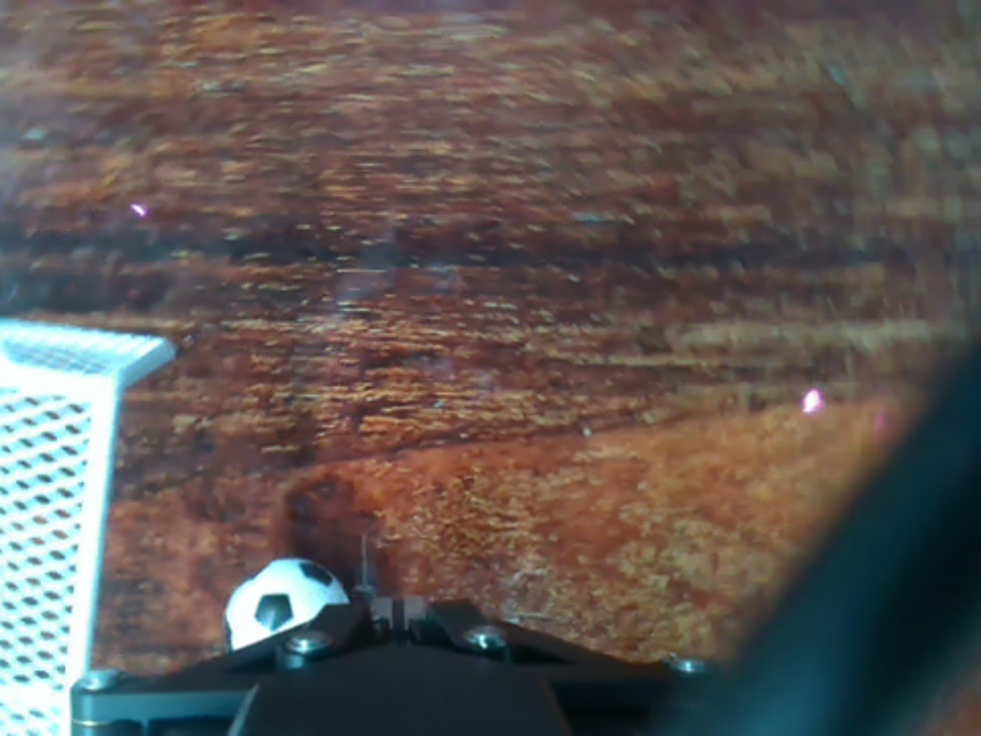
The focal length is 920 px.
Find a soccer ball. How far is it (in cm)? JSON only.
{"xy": [278, 600], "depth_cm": 24.8}
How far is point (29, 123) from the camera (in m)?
0.26
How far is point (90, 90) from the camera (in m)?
0.26
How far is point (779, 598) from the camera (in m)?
0.28
